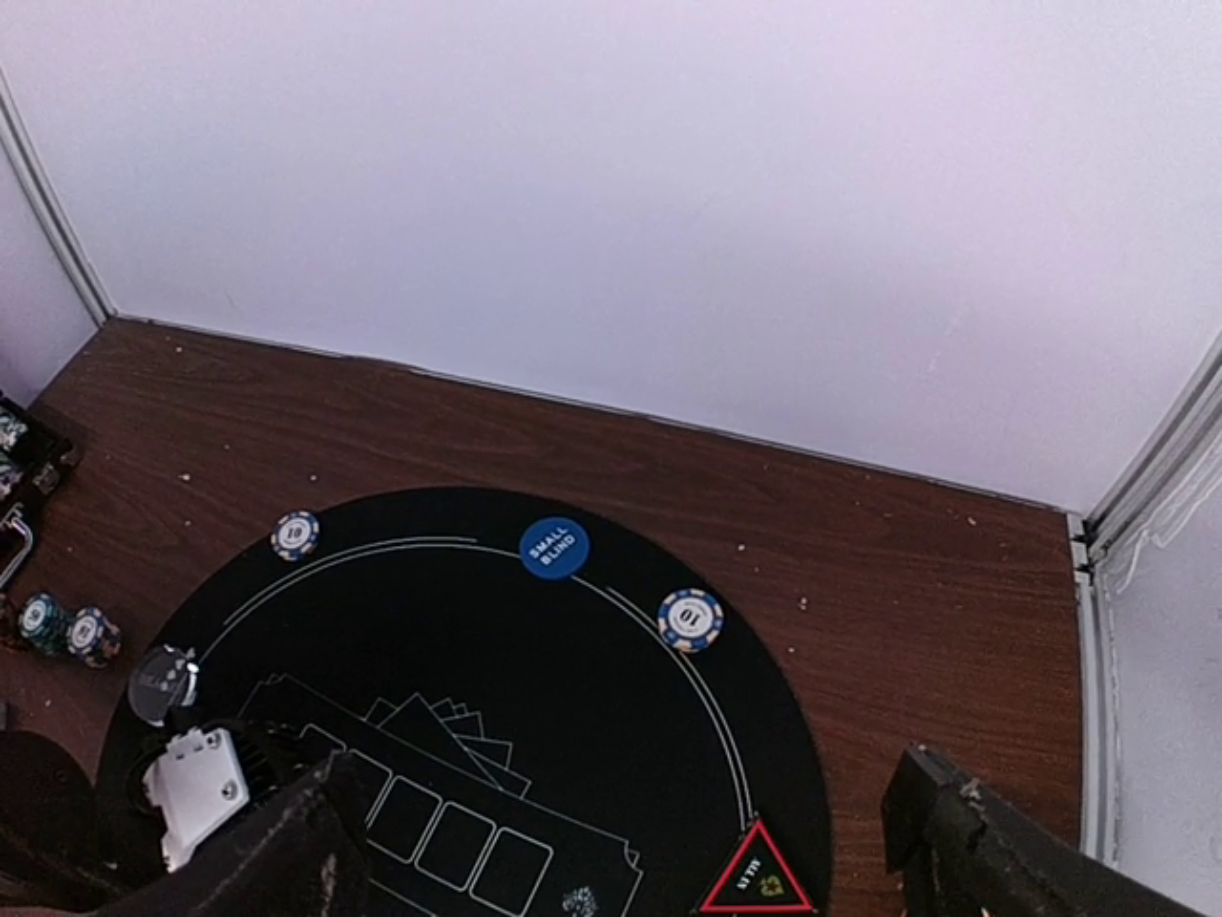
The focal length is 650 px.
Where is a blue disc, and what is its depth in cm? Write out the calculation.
Pixel: (554, 549)
Edge pixels: (520, 549), (589, 549)
Apparent size = 589 - 520 = 69 px
Physical size ≈ 4.8 cm
Distance = focal length × physical size / apparent size = 650 × 4.8 / 69 = 45.2 cm
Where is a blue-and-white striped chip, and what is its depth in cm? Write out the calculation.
Pixel: (690, 612)
Edge pixels: (659, 620), (722, 620)
Apparent size = 722 - 659 = 63 px
Physical size ≈ 3.9 cm
Distance = focal length × physical size / apparent size = 650 × 3.9 / 63 = 40.2 cm
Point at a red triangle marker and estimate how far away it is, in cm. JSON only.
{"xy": [757, 883], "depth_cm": 28.7}
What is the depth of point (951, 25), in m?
0.248
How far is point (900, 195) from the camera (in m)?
0.338
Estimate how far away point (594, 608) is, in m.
0.412
